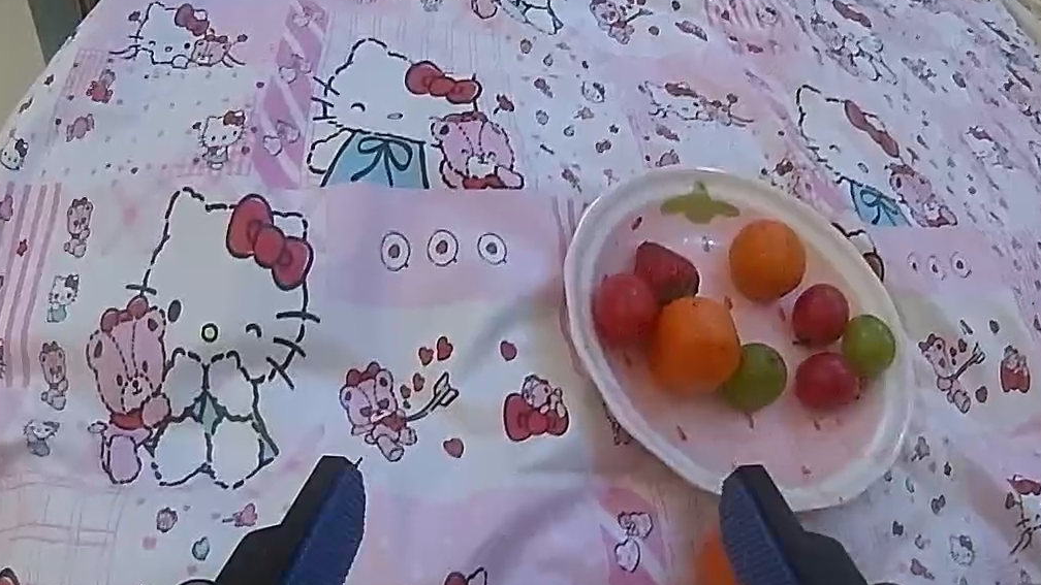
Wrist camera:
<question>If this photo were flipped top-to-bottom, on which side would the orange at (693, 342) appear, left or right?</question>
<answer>right</answer>
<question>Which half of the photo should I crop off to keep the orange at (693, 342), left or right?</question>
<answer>left</answer>
